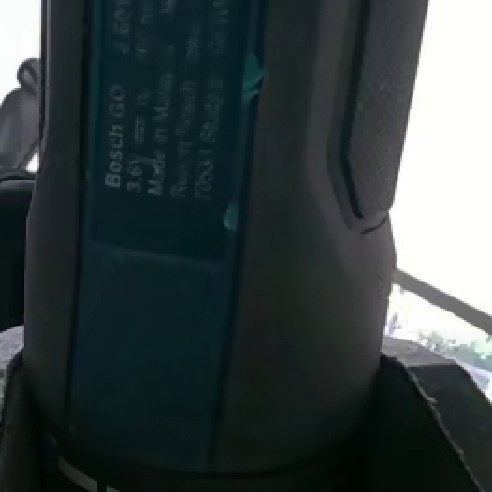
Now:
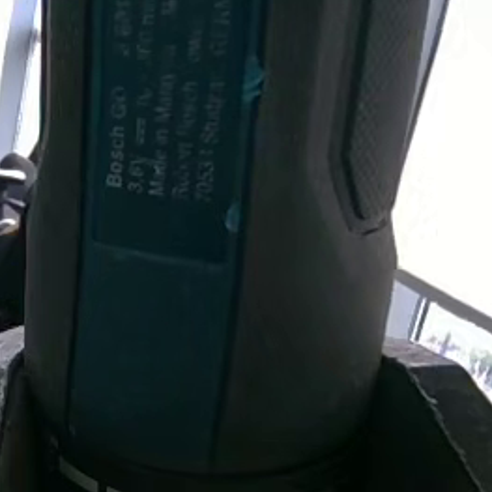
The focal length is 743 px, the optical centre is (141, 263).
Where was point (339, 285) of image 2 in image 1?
on the gripper
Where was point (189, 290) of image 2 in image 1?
moved
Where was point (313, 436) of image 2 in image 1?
on the gripper
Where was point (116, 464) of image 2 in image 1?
on the gripper
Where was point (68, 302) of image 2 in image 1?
on the gripper
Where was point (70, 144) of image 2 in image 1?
on the gripper
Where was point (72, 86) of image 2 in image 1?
on the gripper
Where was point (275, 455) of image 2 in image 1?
on the gripper
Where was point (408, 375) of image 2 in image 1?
on the gripper
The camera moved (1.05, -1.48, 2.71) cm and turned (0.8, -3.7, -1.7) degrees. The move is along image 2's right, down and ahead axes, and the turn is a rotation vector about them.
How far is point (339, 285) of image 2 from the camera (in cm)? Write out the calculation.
Same point in image 1: it moves with the camera, so can't triangulate
Estimated depth ≈ 6.7 cm
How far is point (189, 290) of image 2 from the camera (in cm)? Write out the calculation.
Same point in image 1: it moved, so can't triangulate
Estimated depth ≈ 6.5 cm
